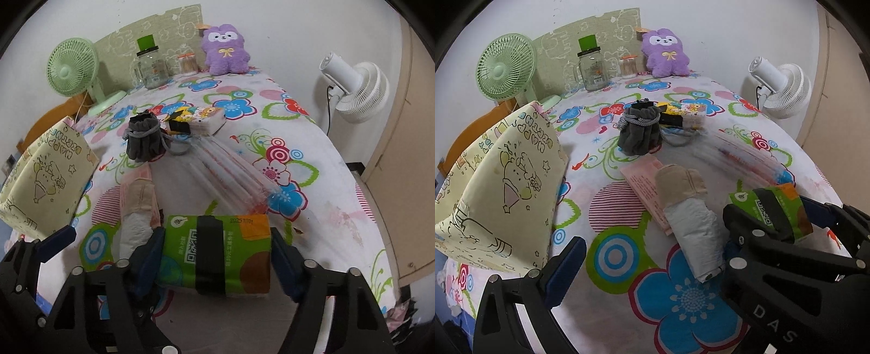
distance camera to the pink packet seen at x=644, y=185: 15.3 cm
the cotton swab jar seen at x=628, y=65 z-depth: 42.8 cm
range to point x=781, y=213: 10.0 cm
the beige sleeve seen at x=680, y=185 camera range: 12.7 cm
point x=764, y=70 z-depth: 39.6 cm
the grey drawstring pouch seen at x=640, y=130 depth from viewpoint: 16.8 cm
